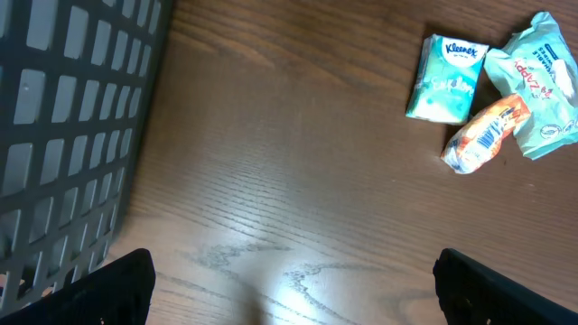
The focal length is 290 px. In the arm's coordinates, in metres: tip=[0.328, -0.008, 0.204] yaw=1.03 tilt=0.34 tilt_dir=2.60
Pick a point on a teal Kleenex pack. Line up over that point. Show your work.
Teal Kleenex pack: pixel (452, 55)
Where the gripper would land: (289, 172)
Error right in the picture ≈ 0.142 m
Error up in the picture ≈ 0.112 m
Picture right, in the arm's axes = (cos(yaw), sin(yaw)) = (cos(1.03), sin(1.03)) = (0.515, 0.857)
Picture up, in the arm's axes = (-sin(yaw), cos(yaw)) = (-0.857, 0.515)
Move = error right × picture right + error up × picture up = 0.142 × (0.515, 0.857) + 0.112 × (-0.857, 0.515) = (-0.023, 0.179) m
New position = tip + move = (0.328, -0.008) + (-0.023, 0.179) = (0.305, 0.171) m
Length of the move = √((-0.023)² + 0.179²) = 0.180 m
Lined up to begin with (within 0.02 m)? 0.180 ≥ 0.02, so no
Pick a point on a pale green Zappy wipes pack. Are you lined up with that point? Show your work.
Pale green Zappy wipes pack: pixel (530, 68)
Where the gripper would land: (289, 172)
Error right in the picture ≈ 0.209 m
Error up in the picture ≈ 0.101 m
Picture right, in the arm's axes = (cos(yaw), sin(yaw)) = (cos(1.03), sin(1.03)) = (0.515, 0.857)
Picture up, in the arm's axes = (-sin(yaw), cos(yaw)) = (-0.857, 0.515)
Move = error right × picture right + error up × picture up = 0.209 × (0.515, 0.857) + 0.101 × (-0.857, 0.515) = (0.021, 0.231) m
New position = tip + move = (0.328, -0.008) + (0.021, 0.231) = (0.349, 0.223) m
Length of the move = √(0.021² + 0.231²) = 0.232 m
Lined up (within 0.02 m)? 0.232 ≥ 0.02, so no
